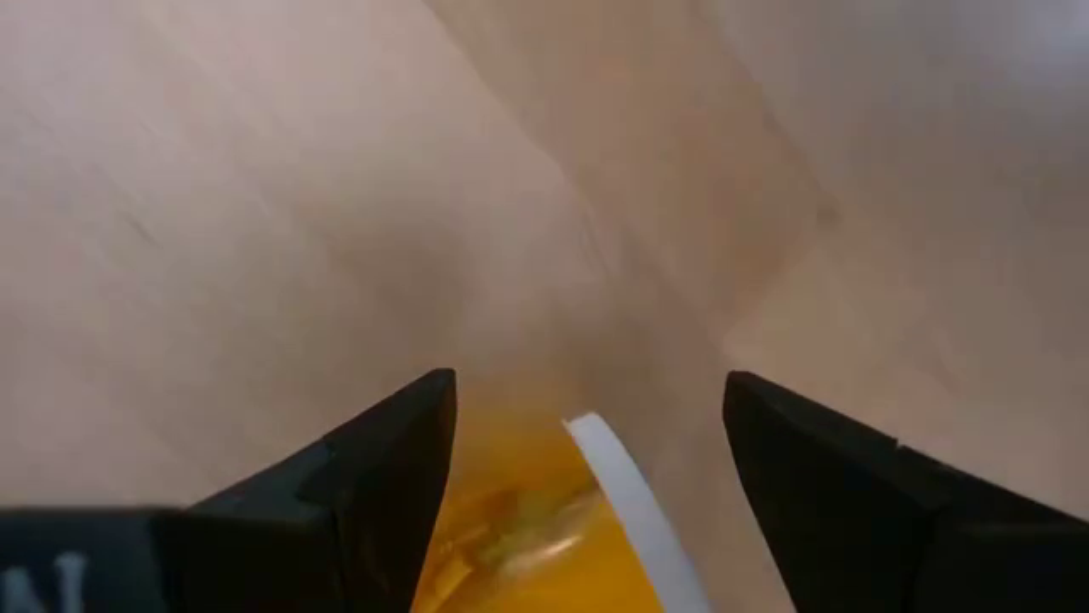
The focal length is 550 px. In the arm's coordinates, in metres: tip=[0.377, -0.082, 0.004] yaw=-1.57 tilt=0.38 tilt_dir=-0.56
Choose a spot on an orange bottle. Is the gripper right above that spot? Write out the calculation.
Orange bottle: at (509, 509)
Spot straight below the gripper: (576, 388)
Offset right in the picture ~ -0.015 m
Offset up in the picture ~ -0.027 m
Picture right, in the arm's axes = (cos(yaw), sin(yaw)) = (cos(-1.57), sin(-1.57)) = (0.001, -1.000)
Picture up, in the arm's axes = (-sin(yaw), cos(yaw)) = (1.000, 0.001)
Move = offset right * picture right + offset up * picture up = -0.015 * (0.001, -1.000) + (-0.027) * (1.000, 0.001) = (-0.027, 0.015) m
New position = tip + move = (0.377, -0.082) + (-0.027, 0.015) = (0.350, -0.067) m
Distance to move = sqrt((-0.027)**2 + 0.015**2) = 0.031 m
Lined up (within 0.02 m)? 0.031 >= 0.02, so no
